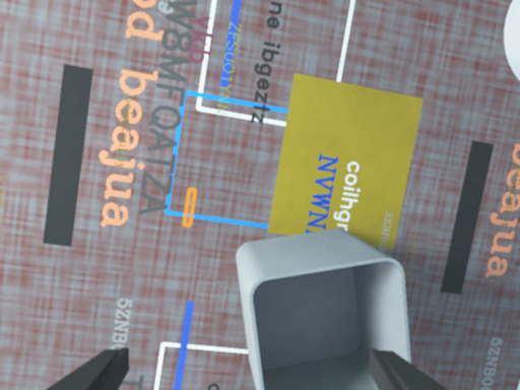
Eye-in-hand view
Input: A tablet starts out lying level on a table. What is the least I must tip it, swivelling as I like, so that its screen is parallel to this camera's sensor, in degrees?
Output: 11
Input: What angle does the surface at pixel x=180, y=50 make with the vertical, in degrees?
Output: 90
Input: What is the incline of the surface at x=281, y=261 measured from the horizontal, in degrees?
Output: 90
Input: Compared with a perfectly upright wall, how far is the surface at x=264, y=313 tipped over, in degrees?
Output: 90
